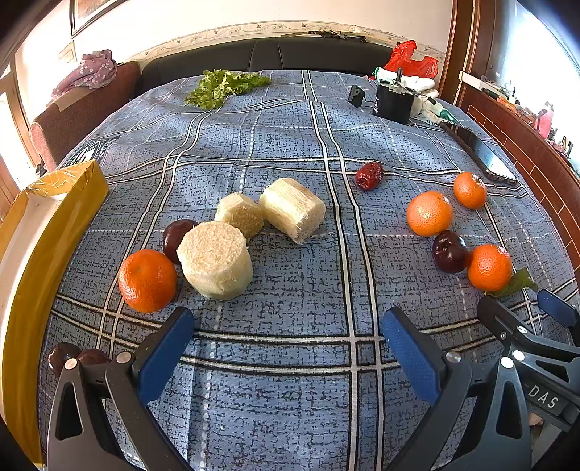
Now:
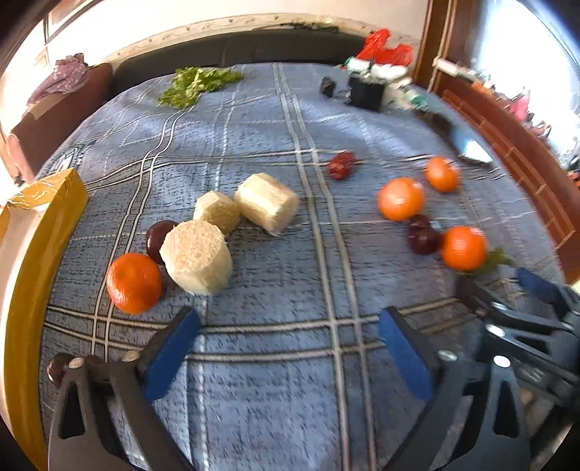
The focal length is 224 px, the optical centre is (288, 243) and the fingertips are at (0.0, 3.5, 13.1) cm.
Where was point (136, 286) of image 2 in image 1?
[149, 284]
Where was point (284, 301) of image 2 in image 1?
[303, 313]
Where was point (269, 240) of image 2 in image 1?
[292, 248]
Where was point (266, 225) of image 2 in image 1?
[290, 232]
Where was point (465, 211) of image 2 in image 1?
[491, 229]
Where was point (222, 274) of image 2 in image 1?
[241, 279]
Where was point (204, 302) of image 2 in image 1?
[219, 307]
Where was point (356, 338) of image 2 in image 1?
[374, 356]
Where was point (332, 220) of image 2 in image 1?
[358, 232]
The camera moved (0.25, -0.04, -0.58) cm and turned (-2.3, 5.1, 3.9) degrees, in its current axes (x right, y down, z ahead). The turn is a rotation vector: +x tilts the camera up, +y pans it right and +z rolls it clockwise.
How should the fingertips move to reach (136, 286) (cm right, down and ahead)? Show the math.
In image 1: (149, 284)
Lens distortion: too large to triangulate
Depth ~ 9.7 cm
Right of the camera ~ -8.1 cm
Down from the camera ~ 2.3 cm
From the fingertips = (right, down, depth) - fingertips = (-8.1, 2.3, 9.7) - (0.0, 3.5, 13.1) = (-8.1, -1.2, -3.4) cm
Is that point where the fingertips would close? no
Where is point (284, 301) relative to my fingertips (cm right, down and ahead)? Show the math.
In image 1: (303, 313)
Lens distortion: small
With the camera's turn undone = (303, 313) rotated by (2.3, -5.1, -3.9) degrees = (287, 303)
Disparity in x = 287 - 284 = 3 px, too small to triangulate
Depth ~ 12.2 cm
Right of the camera = (x - centre x) * depth / focal length = (284 - 288) * 12.2 / 224 = -0.2 cm
Down from the camera = (y - centre y) * depth / focal length = (301 - 243) * 12.2 / 224 = 3.2 cm
From the fingertips = (right, down, depth) - fingertips = (-0.2, 3.2, 12.2) - (0.0, 3.5, 13.1) = (-0.2, -0.3, -0.9) cm
Is that point where the fingertips would close? yes
